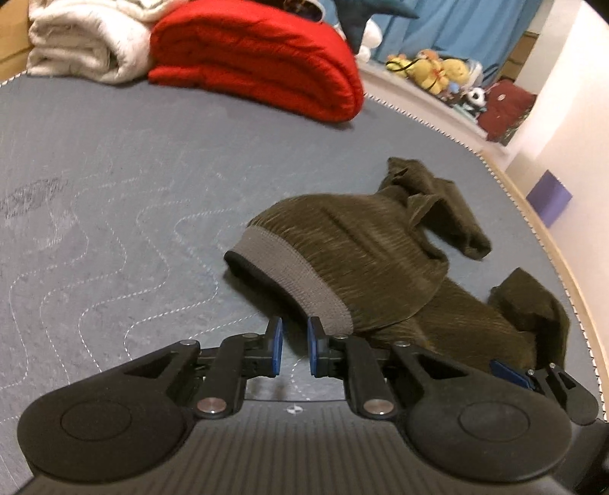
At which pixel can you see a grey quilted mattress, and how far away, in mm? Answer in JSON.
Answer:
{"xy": [126, 182], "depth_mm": 336}

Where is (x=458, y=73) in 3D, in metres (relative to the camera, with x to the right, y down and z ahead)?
(0.825, -0.926, 1.045)

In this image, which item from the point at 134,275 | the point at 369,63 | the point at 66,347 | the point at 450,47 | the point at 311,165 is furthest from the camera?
the point at 450,47

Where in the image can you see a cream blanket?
(88,41)

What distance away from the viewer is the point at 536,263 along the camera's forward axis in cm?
63.8

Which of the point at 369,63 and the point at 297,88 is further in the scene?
the point at 369,63

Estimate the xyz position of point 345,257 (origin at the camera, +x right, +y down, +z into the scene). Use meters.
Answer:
(0.048, 0.002, 0.282)

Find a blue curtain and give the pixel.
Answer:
(468,27)

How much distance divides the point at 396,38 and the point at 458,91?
570 mm

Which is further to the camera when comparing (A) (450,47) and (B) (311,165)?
(A) (450,47)

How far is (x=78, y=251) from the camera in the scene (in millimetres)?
247

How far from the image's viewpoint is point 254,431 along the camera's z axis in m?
0.05

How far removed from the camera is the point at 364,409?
0.191 ft

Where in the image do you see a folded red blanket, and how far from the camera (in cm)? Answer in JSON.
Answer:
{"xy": [259, 57], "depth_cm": 54.4}

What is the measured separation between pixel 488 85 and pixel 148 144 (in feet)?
5.77

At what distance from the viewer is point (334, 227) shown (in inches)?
12.21

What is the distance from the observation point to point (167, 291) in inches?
10.34

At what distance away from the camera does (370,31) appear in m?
0.91

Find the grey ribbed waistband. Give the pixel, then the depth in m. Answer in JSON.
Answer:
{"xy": [293, 266], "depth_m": 0.255}

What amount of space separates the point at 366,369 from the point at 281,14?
2.469 feet

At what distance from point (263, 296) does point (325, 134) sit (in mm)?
486

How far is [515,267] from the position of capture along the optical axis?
1.816 feet
